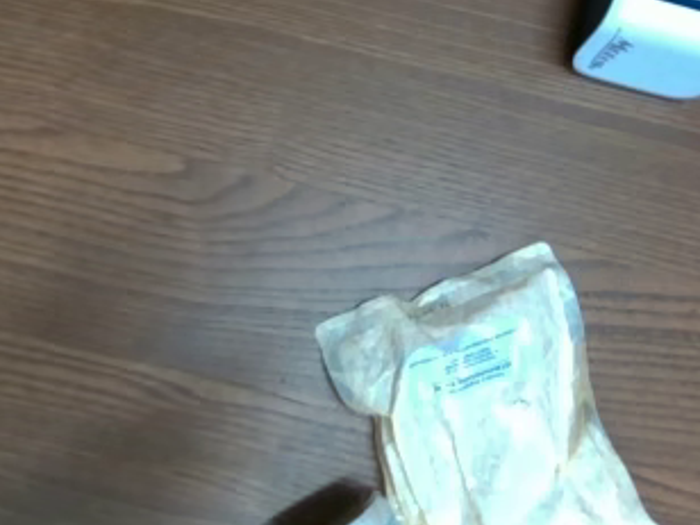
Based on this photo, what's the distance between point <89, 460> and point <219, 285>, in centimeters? Roughly 12.4 centimeters
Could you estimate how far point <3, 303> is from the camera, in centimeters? Roughly 40.4 centimeters
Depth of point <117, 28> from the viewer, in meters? Roughly 0.436 meters
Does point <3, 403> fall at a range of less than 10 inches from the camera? No
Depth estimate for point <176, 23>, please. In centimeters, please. Roughly 44.2 centimeters
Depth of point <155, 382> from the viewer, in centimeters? Roughly 41.4 centimeters
